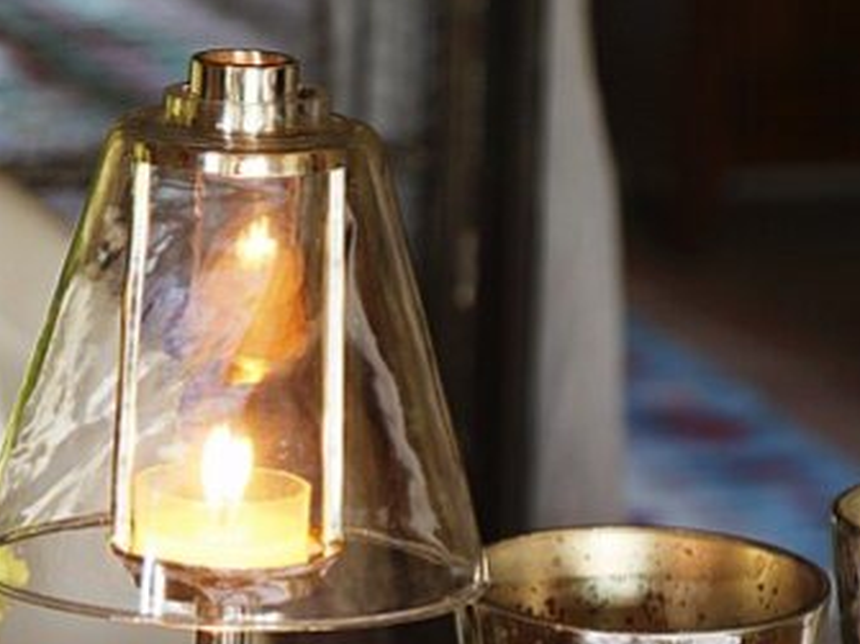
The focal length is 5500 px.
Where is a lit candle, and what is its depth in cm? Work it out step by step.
Pixel: (222, 511)
Edge pixels: (132, 501), (314, 522)
Size in pixels = √((314 − 132)² + (522 − 501)²) = 183 px
True size ≈ 3.8 cm
Distance from the camera = focal length × true size / size in pixels = 5500 × 3.8 / 183 = 114.2 cm
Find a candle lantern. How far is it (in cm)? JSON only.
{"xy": [224, 537], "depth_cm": 113.4}
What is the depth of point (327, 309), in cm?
112.7
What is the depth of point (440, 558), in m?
1.15
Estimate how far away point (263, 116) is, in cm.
111.8
